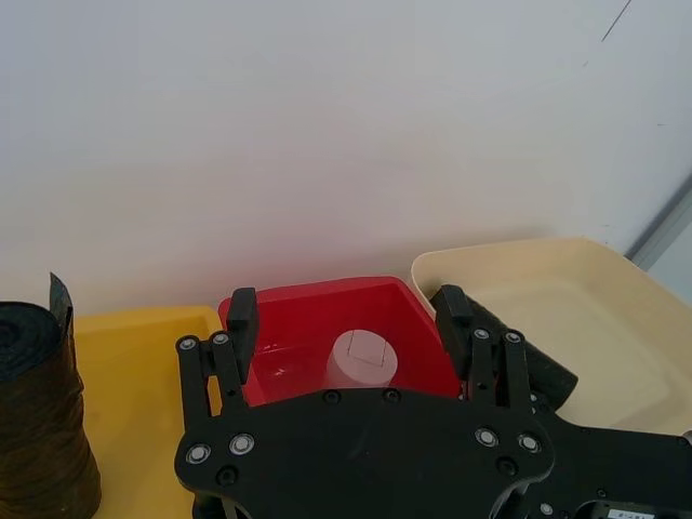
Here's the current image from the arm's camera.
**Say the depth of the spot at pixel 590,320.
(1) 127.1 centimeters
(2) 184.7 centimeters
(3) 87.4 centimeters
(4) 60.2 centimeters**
4

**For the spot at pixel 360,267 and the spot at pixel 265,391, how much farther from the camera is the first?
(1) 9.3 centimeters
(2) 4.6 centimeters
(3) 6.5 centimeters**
1

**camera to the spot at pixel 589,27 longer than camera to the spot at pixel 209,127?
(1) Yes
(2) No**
1

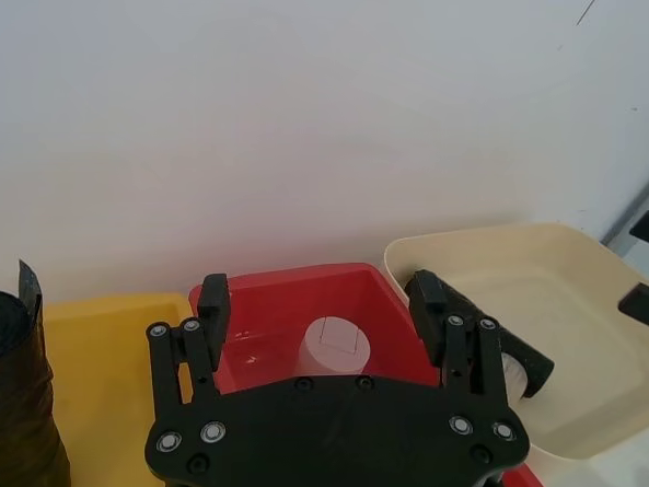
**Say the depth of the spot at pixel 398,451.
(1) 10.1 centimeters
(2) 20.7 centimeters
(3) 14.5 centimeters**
1

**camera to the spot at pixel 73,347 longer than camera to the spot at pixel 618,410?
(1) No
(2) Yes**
1

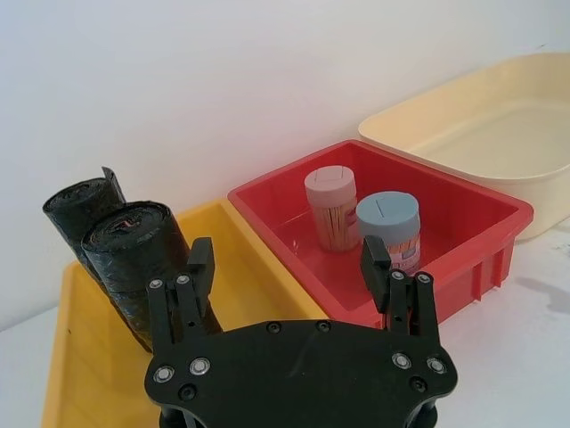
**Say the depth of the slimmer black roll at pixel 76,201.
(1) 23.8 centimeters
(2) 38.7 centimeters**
1

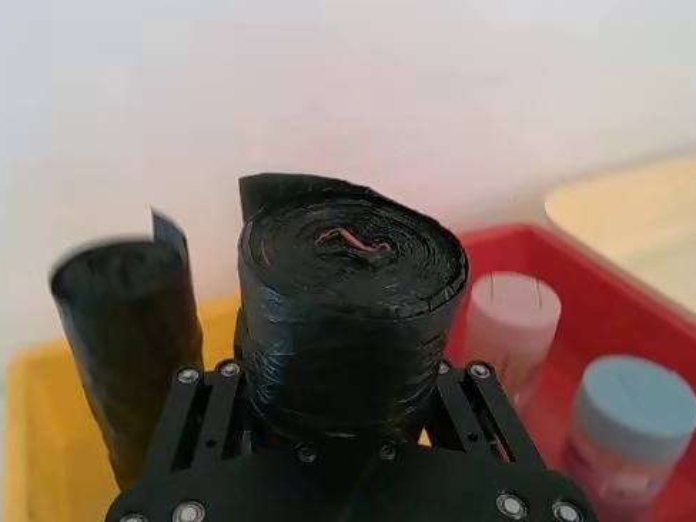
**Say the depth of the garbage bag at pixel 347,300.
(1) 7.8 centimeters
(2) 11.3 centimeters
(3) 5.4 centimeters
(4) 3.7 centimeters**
2

